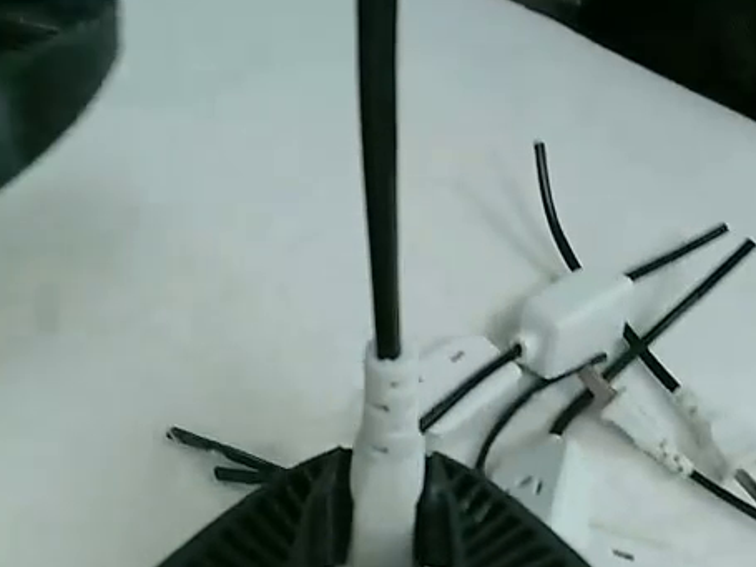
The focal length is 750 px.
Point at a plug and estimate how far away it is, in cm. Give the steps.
Location: (574, 321)
Endpoints: (523, 346), (633, 287)
Apparent span = sqrt((633 - 523)^2 + (346 - 287)^2) = 125 px
Physical span: about 5.1 cm
Distance from the camera = focal length * physical span / apparent span = 750 * 5.1 / 125 = 30.6 cm
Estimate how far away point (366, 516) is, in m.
0.12
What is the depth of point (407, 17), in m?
0.47
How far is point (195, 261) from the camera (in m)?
0.33
